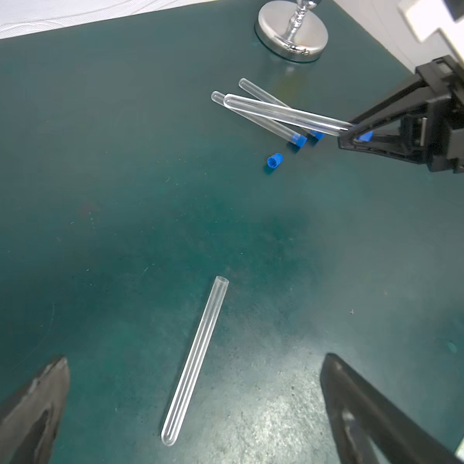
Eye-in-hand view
Give the along-axis distance from the fingertip plane to the blue stopper located at x=277, y=158. 12.3 in
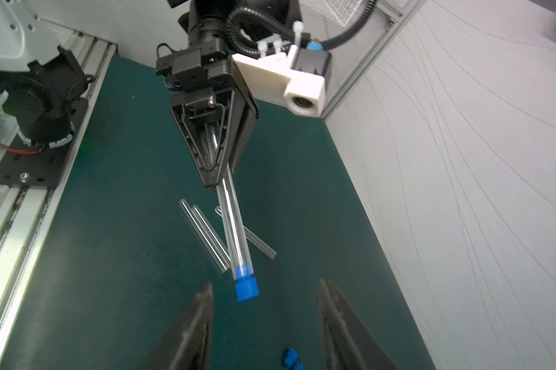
Give the along-axis distance from the fingertip plane to the blue stopper located at x=245, y=286. 1.8 in
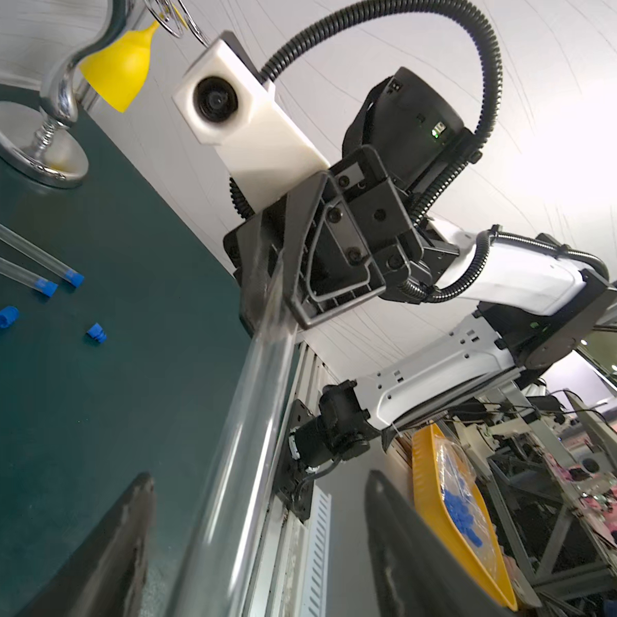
Give the along-axis distance from the fingertip plane to the blue stopper located at x=4, y=315. 9.5 in
